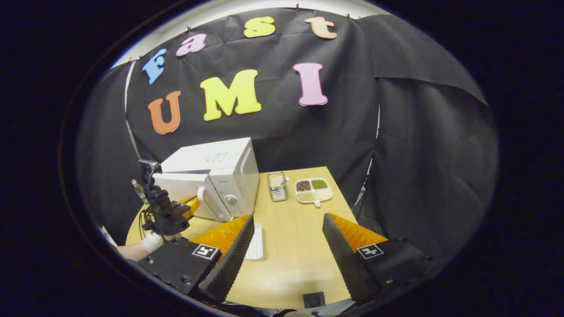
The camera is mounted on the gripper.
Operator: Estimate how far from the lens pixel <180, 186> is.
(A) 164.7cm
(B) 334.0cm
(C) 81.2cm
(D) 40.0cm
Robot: (D)
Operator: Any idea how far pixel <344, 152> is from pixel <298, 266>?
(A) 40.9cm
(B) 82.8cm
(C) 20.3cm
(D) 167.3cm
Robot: (B)
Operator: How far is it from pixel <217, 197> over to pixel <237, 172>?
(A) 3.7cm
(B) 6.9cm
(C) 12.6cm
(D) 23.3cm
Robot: (C)
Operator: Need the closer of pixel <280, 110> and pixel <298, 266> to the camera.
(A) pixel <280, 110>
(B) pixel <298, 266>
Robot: (B)
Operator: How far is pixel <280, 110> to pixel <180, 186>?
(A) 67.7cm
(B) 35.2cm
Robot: (A)
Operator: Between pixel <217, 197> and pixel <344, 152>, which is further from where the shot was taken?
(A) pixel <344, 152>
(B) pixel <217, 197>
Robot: (A)
